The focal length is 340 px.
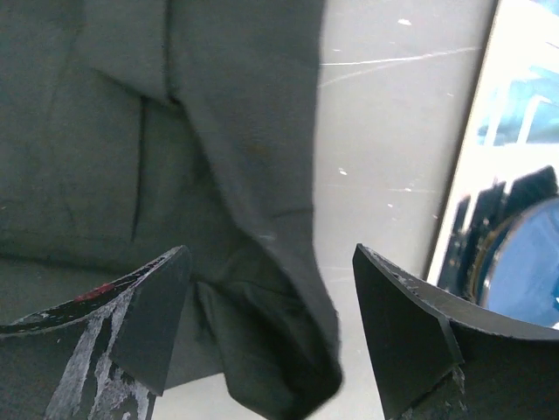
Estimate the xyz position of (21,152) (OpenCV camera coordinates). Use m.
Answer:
(-0.131, -0.030, 0.171)

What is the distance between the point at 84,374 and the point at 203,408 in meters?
0.213

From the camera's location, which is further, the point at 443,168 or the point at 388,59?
the point at 443,168

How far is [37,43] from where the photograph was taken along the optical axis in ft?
0.537

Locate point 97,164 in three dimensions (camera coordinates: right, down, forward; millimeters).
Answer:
(-99, -27, 186)

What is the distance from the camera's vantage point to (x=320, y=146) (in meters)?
0.238

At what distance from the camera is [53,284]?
0.190 meters

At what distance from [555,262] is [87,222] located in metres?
0.421

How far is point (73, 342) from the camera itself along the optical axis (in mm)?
64

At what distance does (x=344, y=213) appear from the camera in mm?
258

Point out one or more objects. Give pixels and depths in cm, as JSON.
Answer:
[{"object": "clothing", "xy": [87, 131], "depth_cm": 18.0}]

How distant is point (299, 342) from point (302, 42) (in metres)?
0.183

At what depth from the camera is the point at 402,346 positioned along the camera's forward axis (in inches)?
3.73

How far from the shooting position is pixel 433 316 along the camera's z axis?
0.266ft

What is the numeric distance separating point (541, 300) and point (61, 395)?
42.8 cm

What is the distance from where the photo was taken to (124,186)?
0.193m

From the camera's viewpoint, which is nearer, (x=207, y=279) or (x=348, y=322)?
(x=207, y=279)

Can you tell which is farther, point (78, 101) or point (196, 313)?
point (196, 313)
